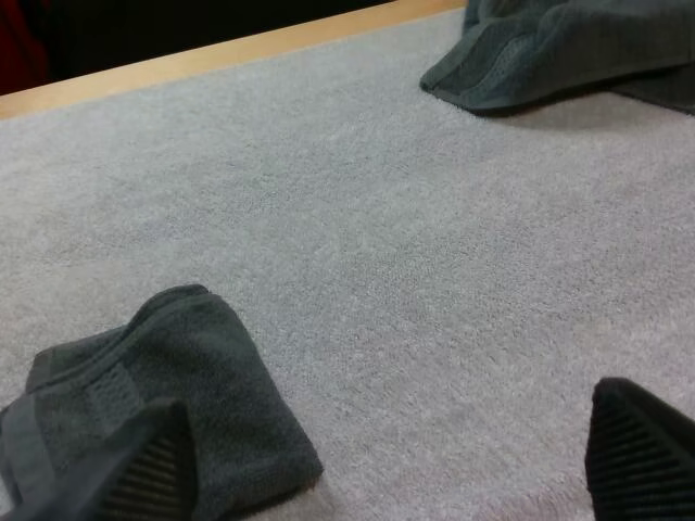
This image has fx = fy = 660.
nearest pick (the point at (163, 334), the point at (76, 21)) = the point at (163, 334)
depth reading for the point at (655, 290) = 41.4 cm
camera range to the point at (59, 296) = 45.9 cm
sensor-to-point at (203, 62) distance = 67.5 cm
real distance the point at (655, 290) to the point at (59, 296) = 39.3 cm
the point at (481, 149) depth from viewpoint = 52.9 cm
